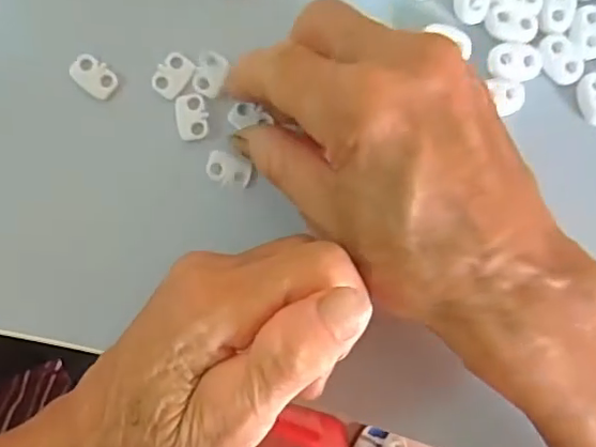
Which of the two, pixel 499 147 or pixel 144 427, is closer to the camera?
pixel 144 427

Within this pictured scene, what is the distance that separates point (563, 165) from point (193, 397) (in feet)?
0.65

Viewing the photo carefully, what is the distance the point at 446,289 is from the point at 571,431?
57 mm

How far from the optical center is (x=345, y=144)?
0.18m

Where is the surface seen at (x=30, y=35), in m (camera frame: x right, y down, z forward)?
(-0.122, -0.084, 0.281)

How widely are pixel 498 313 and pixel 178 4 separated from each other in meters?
0.18

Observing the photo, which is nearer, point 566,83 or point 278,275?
point 278,275

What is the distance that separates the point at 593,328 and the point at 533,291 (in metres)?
0.02

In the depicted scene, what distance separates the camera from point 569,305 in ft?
0.62

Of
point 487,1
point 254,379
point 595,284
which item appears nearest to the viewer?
point 254,379

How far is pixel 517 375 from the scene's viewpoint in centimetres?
18.6

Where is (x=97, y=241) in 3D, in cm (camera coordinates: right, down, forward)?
(-10.9, 1.0, 32.4)

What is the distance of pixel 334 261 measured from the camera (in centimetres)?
18.6

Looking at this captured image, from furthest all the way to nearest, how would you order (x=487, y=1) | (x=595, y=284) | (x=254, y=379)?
1. (x=487, y=1)
2. (x=595, y=284)
3. (x=254, y=379)

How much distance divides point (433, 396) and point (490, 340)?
0.314 feet

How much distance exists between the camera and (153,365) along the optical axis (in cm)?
17.1

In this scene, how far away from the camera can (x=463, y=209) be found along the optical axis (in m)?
0.19

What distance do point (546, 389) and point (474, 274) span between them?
4.1cm

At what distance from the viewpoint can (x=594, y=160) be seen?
0.918 ft

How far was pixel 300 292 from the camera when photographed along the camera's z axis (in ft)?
0.59

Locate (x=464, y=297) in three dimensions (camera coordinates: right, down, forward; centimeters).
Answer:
(4.9, 2.3, 18.6)

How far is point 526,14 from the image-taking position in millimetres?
276

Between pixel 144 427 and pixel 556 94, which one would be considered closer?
pixel 144 427
